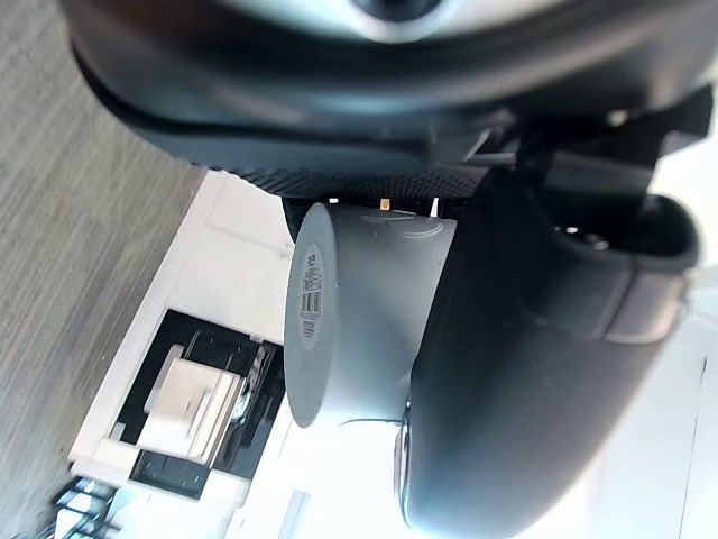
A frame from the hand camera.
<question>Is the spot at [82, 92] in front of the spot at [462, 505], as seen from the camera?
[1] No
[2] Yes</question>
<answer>[1]</answer>
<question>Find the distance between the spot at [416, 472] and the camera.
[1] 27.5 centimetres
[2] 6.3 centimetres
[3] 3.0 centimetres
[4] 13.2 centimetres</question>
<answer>[2]</answer>
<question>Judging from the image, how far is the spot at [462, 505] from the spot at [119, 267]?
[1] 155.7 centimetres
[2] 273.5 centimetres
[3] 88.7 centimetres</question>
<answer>[1]</answer>
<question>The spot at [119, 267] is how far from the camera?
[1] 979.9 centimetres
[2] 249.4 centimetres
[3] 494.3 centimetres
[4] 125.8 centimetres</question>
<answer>[4]</answer>
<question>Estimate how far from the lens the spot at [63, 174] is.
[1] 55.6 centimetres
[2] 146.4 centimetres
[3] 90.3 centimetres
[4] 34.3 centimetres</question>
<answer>[3]</answer>
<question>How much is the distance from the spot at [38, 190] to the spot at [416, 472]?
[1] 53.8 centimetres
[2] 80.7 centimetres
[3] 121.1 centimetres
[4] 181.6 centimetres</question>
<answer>[3]</answer>
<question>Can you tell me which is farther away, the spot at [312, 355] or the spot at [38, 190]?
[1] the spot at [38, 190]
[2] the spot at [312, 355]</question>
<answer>[1]</answer>
